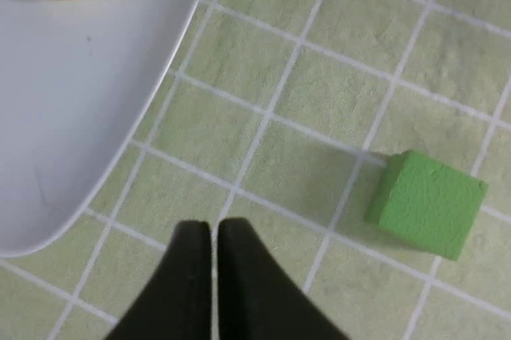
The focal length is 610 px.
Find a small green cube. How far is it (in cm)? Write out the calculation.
Pixel: (426, 200)
Edge pixels: (408, 242), (443, 163)
Size in the image = √((443 − 408)² + (242 − 163)²) = 86 px
Physical size ≈ 3.6 cm
Depth = focal length × physical size ÷ size in the image = 610 × 3.6 ÷ 86 = 25.5 cm
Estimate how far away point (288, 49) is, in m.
0.306
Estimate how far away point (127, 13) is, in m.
0.313
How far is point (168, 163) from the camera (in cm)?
30.3
